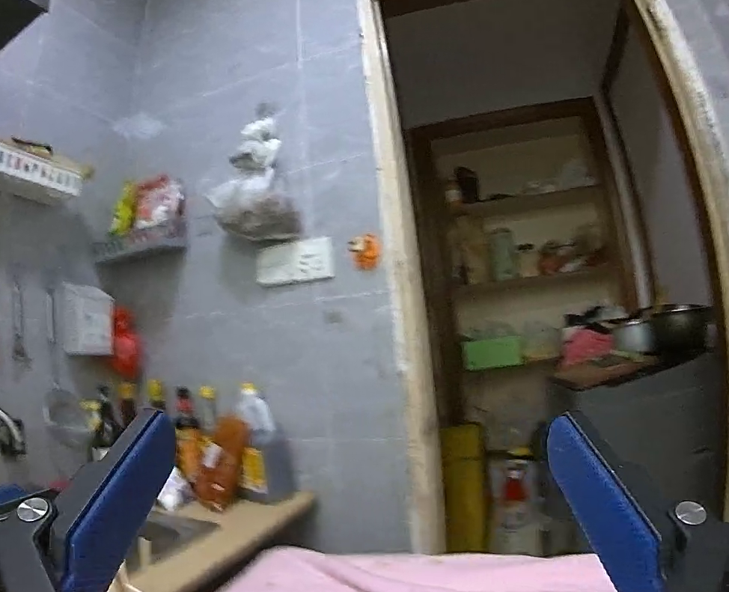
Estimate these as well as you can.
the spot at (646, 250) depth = 1.71 meters
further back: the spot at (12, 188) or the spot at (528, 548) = the spot at (528, 548)
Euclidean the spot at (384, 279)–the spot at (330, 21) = 0.68 meters
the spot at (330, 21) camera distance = 1.01 meters
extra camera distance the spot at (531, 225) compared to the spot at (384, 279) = 1.19 meters
